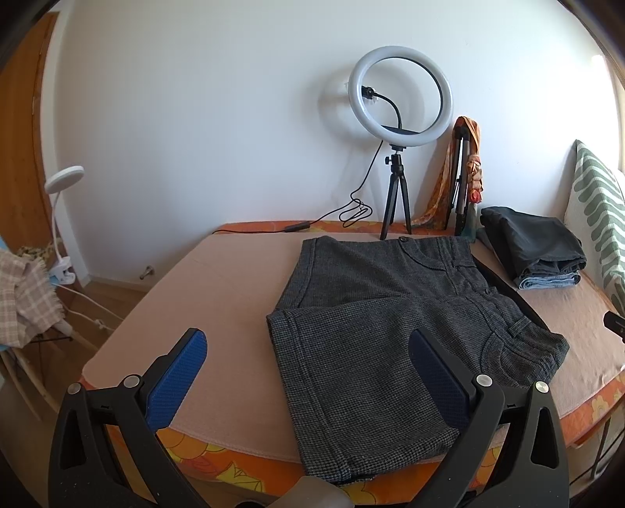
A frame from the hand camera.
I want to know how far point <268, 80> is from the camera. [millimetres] Approximately 502 mm
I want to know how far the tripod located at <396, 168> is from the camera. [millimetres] Approximately 502 mm
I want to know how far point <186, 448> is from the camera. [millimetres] Approximately 162 mm
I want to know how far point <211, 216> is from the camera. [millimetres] Approximately 736 mm
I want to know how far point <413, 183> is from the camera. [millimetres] Approximately 588 mm
